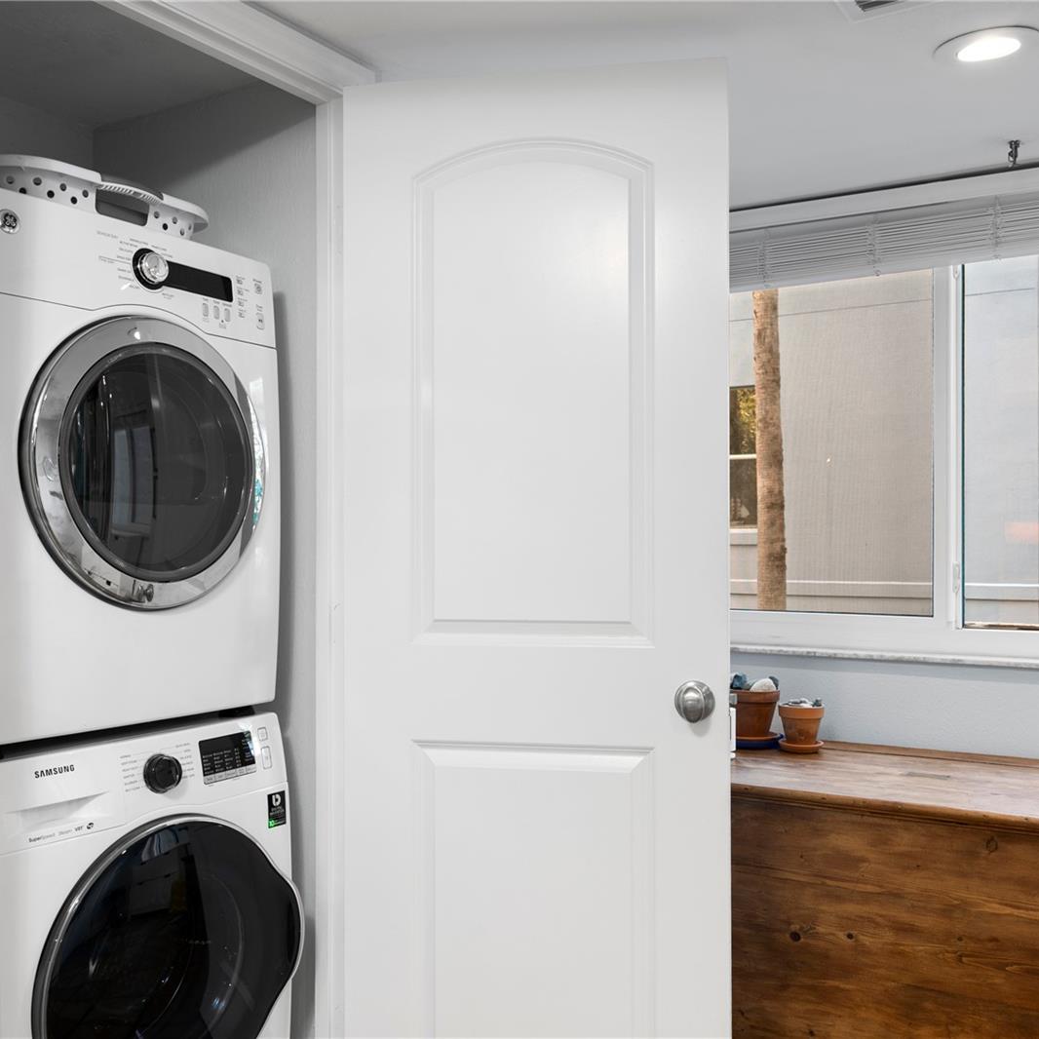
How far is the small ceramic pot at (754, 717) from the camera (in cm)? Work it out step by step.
Edge pixels: (756, 691), (756, 739)
Real size ~ 12.7 cm
Size in the image = 739 - 691 = 48 px
Focal length ~ 1030 px
Depth = focal length * real size / size in the image = 1030 * 12.7 / 48 = 272.5 cm
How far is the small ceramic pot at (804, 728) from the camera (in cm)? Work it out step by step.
Edge pixels: (800, 703), (800, 753)
Real size ~ 13.0 cm
Size in the image = 753 - 703 = 50 px
Depth = focal length * real size / size in the image = 1030 * 13.0 / 50 = 267.8 cm
